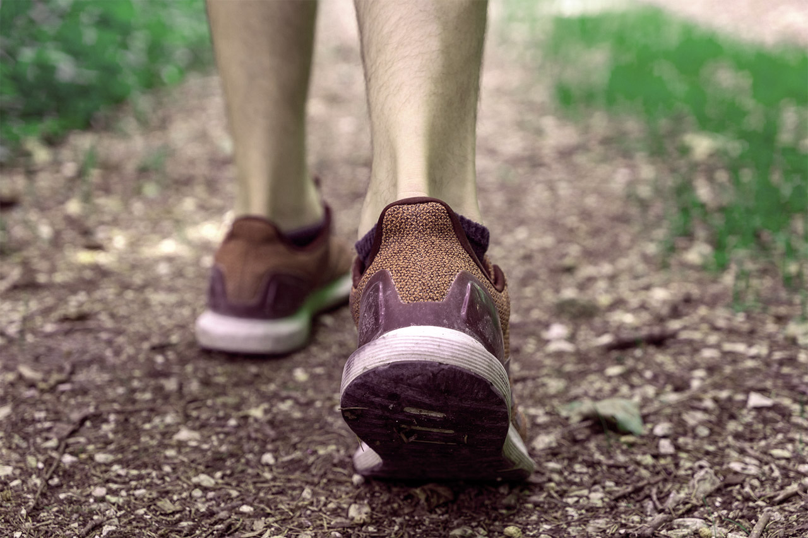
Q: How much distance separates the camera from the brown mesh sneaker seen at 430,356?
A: Roughly 19.6 in from the viewpoint.
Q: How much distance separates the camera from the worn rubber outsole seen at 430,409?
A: Roughly 20.0 in from the viewpoint.
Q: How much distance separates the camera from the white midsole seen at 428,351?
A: Roughly 19.7 in from the viewpoint.
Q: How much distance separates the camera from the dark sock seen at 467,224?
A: Roughly 22.8 in from the viewpoint.
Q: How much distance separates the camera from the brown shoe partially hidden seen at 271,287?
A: Roughly 30.2 in from the viewpoint.
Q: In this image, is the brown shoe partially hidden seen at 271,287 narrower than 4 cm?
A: no
